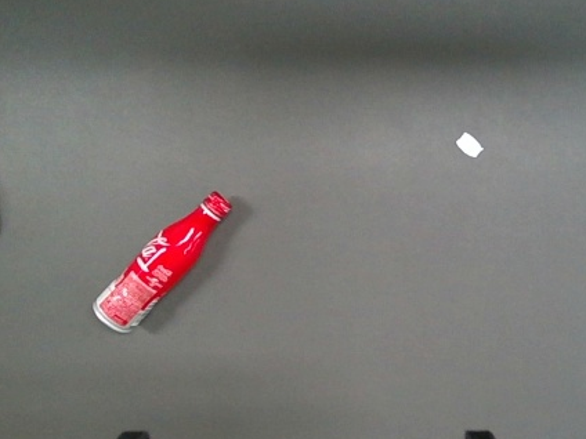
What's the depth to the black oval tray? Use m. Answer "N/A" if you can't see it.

N/A

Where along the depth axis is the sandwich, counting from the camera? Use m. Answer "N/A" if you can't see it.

N/A

